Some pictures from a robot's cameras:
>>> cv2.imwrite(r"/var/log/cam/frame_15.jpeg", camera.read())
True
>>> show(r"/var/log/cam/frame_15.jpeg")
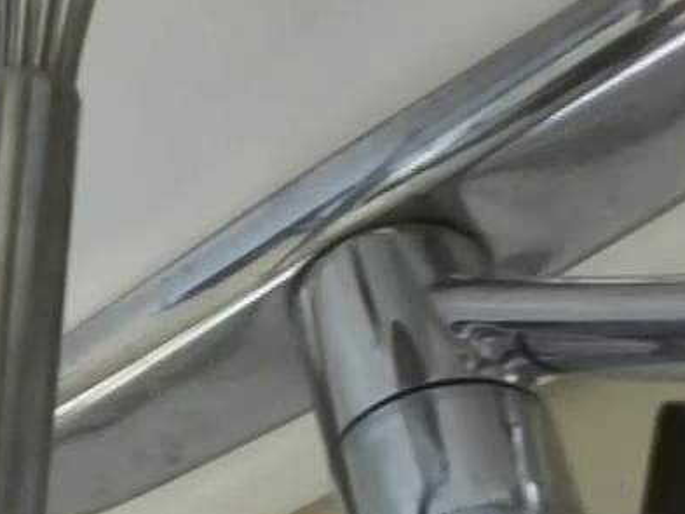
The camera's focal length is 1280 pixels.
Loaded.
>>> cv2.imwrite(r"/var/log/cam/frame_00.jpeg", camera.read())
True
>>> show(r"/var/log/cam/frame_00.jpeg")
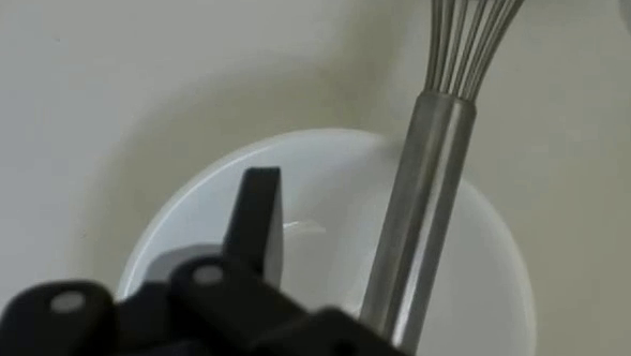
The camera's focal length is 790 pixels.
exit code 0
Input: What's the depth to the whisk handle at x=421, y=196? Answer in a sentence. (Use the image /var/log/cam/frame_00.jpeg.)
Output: The camera sees the whisk handle at x=421, y=196 at a depth of 23.0 cm.
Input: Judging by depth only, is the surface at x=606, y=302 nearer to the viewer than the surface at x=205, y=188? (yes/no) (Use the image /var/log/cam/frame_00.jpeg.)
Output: no
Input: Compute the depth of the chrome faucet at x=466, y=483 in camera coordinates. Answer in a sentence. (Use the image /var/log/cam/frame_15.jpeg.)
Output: Seen from the camera, the chrome faucet at x=466, y=483 lies at a depth of 25.4 cm.
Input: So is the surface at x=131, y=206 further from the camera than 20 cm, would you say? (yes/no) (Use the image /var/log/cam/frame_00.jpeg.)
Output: yes
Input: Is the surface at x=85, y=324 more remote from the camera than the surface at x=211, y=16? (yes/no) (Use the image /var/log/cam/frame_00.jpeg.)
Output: no
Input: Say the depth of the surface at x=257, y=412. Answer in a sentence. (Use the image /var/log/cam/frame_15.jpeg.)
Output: From where the picture was taken, the surface at x=257, y=412 is about 33.5 cm away.
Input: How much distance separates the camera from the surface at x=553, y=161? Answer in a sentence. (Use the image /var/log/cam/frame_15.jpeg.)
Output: The surface at x=553, y=161 lies at roughly 30.1 cm from the camera.
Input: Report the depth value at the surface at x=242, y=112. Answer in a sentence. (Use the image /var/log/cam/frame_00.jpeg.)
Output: The surface at x=242, y=112 lies at roughly 26.9 cm from the camera.
